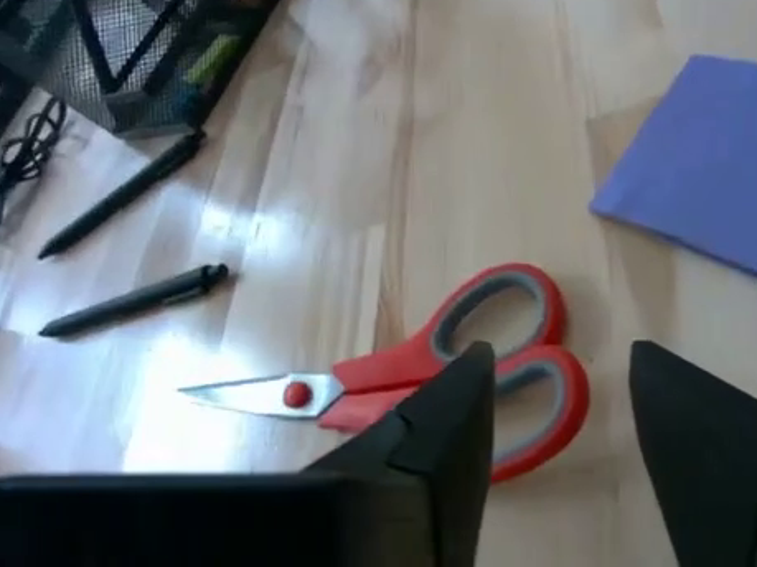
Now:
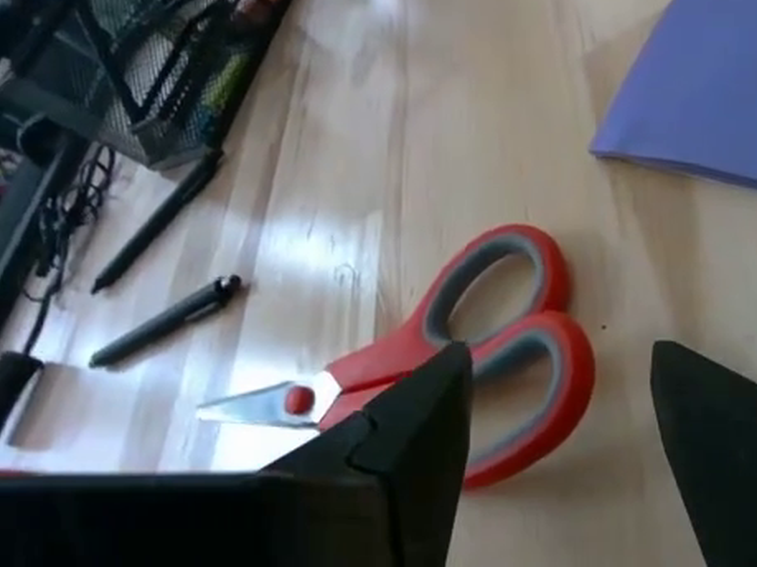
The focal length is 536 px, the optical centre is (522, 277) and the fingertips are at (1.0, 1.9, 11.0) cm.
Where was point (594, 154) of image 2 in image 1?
[593, 211]
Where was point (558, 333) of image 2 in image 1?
[561, 365]
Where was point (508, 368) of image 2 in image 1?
[512, 388]
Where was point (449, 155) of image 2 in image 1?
[455, 183]
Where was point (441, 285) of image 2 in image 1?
[450, 308]
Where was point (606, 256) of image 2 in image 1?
[597, 299]
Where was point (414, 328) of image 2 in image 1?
[423, 343]
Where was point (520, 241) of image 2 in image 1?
[526, 280]
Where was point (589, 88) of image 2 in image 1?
[591, 147]
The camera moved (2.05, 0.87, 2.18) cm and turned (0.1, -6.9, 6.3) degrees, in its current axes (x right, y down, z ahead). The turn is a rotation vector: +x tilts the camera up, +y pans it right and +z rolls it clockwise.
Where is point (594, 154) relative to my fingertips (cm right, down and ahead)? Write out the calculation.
Same point in image 1: (593, 211)
Lens distortion: small
Without the rotation = (593, 211) rotated by (-0.1, 6.9, -6.3) degrees = (652, 199)
Shift in x = 652 - 594 = 58 px
Pixels from centre = 652 - 522 = 130 px
Depth = (focal length · move right - pixels from centre · move ahead) / shift = (536 · 2.05 - 130 · 2.18) / 58 = (1098.8 - 283.4) / 58 = 815.4 / 58 = 14.1 cm
Right of the camera = (x - centre x) · depth / focal length = (594 - 522) · 14.1 / 536 = 1.9 cm
Down from the camera = (y - centre y) · depth / focal length = (154 - 277) · 14.1 / 536 = -3.2 cm
Offset = (right, down, depth) - fingertips = (1.9, -3.2, 14.1) - (1.0, 1.9, 11.0) = (0.9, -5.1, 3.1) cm
Between the fingers? no
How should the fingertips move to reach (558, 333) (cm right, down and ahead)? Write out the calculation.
Same point in image 1: (561, 365)
Lens distortion: small
Without the rotation = (561, 365) rotated by (-0.1, 6.9, -6.3) degrees = (636, 359)
Shift in x = 636 - 558 = 78 px
Pixels from centre = 636 - 522 = 114 px
Depth = (focal length · move right - pixels from centre · move ahead) / shift = (536 · 2.05 - 114 · 2.18) / 78 = (1098.8 - 248.52) / 78 = 850.28 / 78 = 10.9 cm
Right of the camera = (x - centre x) · depth / focal length = (558 - 522) · 10.9 / 536 = 0.7 cm
Down from the camera = (y - centre y) · depth / focal length = (333 - 277) · 10.9 / 536 = 1.1 cm
Offset = (right, down, depth) - fingertips = (0.7, 1.1, 10.9) - (1.0, 1.9, 11.0) = (-0.3, -0.8, -0.1) cm
Between the fingers? yes
